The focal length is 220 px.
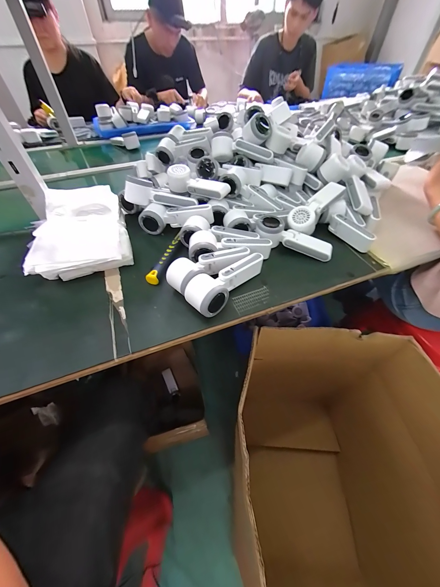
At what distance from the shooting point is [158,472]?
2.743 feet

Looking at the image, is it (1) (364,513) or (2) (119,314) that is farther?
(1) (364,513)

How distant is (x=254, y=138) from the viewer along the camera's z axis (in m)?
0.558

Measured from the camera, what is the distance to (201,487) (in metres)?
0.825

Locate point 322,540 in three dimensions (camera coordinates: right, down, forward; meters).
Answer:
(0.296, 0.711, 0.655)

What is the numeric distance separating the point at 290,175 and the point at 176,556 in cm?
115.3

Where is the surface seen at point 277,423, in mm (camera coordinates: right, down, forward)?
(232, 530, 919)

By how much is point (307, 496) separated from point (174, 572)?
457 millimetres

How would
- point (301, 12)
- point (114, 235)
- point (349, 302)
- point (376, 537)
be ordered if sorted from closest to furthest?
point (114, 235) < point (376, 537) < point (349, 302) < point (301, 12)

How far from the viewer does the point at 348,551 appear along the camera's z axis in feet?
2.040

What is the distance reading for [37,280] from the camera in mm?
436

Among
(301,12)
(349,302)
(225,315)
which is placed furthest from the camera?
(301,12)

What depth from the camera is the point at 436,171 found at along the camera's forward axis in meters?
0.547

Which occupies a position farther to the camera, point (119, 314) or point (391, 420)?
point (391, 420)

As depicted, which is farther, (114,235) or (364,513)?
(364,513)

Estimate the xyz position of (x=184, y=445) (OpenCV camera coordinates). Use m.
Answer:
(-0.141, 0.598, 0.888)

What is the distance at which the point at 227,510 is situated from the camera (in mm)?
782

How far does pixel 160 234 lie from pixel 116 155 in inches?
31.10

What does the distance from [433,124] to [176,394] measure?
154.0 centimetres

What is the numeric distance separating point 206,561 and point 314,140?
1236 millimetres

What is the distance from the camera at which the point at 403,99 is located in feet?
3.044

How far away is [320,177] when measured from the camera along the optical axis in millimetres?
558

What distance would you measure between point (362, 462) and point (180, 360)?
762mm
